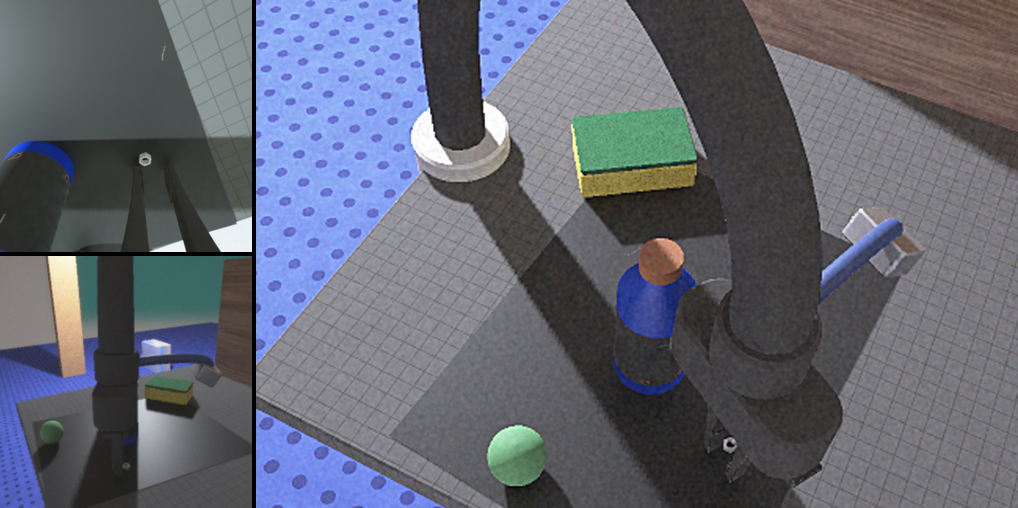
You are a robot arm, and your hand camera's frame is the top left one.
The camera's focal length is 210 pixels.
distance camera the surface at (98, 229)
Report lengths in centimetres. Its depth is about 22.9 centimetres.
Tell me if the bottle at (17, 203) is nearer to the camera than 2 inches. nope
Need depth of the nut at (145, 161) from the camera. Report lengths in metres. The camera is 0.181 metres from the nut at (145, 161).
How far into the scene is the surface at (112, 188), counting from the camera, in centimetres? Depth: 19.9 centimetres.
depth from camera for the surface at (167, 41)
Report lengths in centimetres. That's 13.6 centimetres.
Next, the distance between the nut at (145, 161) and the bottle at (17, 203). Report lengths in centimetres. Estimated: 10.2 centimetres.
